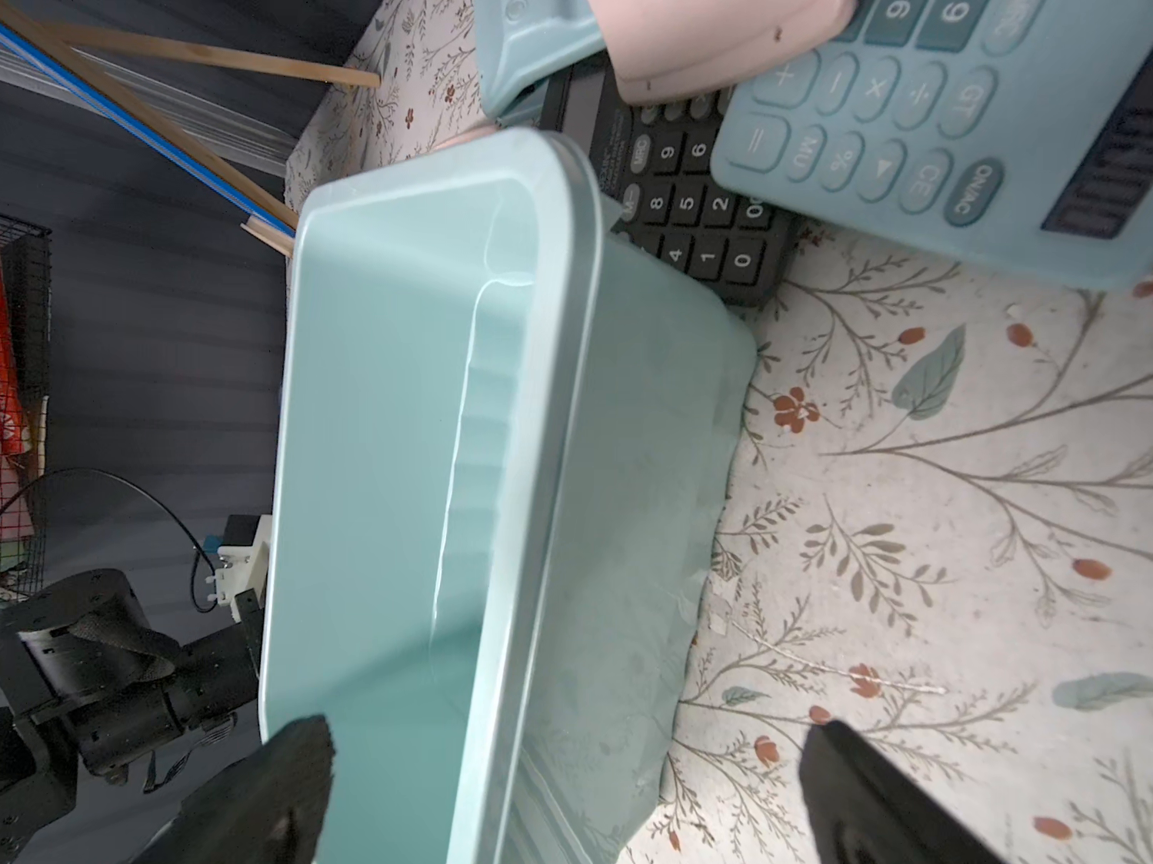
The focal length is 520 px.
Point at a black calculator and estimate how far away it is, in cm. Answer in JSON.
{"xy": [714, 232], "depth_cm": 23.5}
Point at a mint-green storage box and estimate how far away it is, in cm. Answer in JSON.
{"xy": [448, 555], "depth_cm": 35.3}
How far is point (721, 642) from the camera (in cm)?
25.4
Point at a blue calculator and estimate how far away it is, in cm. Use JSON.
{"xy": [1021, 136], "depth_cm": 15.1}
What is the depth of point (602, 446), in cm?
15.4
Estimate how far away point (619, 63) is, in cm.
24.2
